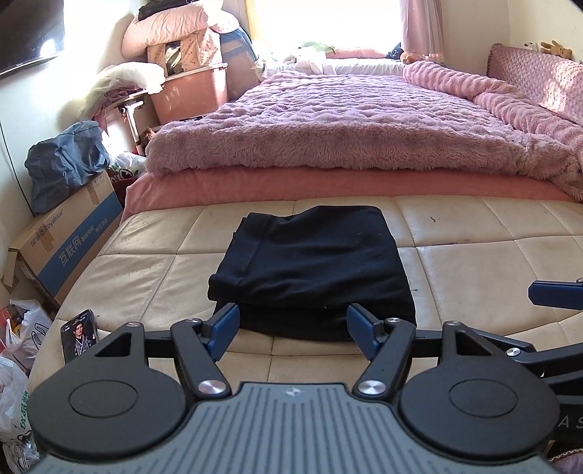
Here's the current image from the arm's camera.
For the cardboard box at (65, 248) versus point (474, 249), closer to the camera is point (474, 249).
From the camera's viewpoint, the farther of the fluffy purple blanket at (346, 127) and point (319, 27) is point (319, 27).
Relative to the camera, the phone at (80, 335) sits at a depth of 28.2 centimetres.
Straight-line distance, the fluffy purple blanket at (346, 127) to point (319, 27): 217.8 centimetres.
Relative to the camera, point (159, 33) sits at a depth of 121.1 centimetres.
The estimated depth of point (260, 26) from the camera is 173.8 centimetres.
